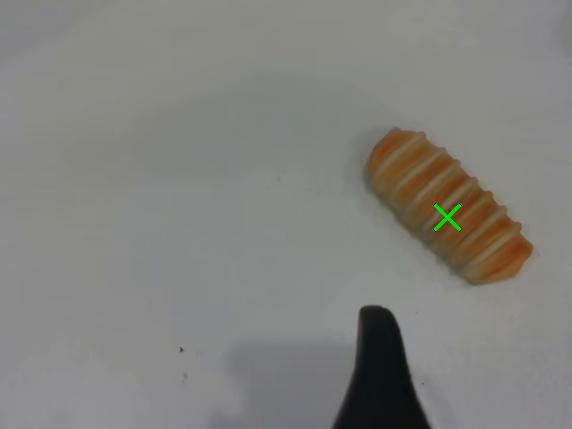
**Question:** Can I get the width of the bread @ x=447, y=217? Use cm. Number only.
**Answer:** 6.4

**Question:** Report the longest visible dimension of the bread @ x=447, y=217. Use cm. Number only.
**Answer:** 14.7

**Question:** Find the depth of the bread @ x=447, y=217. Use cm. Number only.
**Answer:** 42.0

